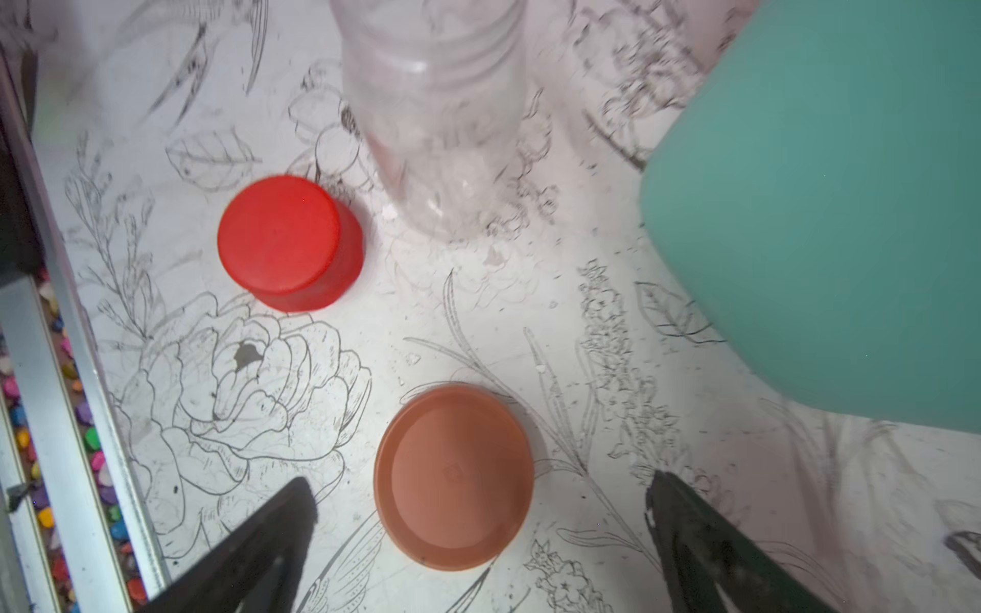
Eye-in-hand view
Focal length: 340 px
Would a gripper entering from the right border of the photo reach the teal bin @ (812, 188) sooner than one entering from the left border?
a) no
b) yes
b

Which would a lidar pulse from the camera bounce back from later: the jar or the lid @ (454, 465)?
a) the jar
b) the lid
b

Rotating the picture 90 degrees counterclockwise, which would sit farther right, the jar or the lid?
a) the lid
b) the jar
a

